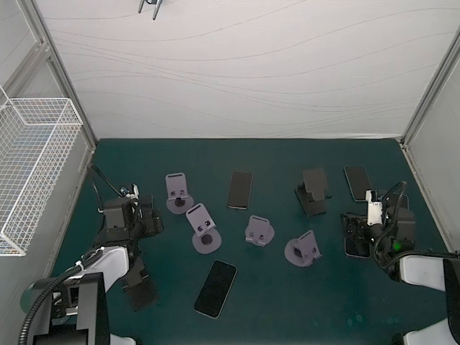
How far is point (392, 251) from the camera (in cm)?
75.2
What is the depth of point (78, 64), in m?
1.02
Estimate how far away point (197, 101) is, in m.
1.14
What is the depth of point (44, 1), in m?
0.88
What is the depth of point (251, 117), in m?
1.18
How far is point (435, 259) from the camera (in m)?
0.60
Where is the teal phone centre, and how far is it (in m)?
(210, 301), 0.880 m
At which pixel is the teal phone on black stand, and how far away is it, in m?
(149, 218), 0.846 m
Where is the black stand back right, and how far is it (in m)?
(312, 197), 0.992 m
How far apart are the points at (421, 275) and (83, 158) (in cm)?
112.1
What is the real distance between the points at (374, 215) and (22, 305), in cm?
86.9
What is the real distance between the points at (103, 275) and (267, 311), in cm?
51.1
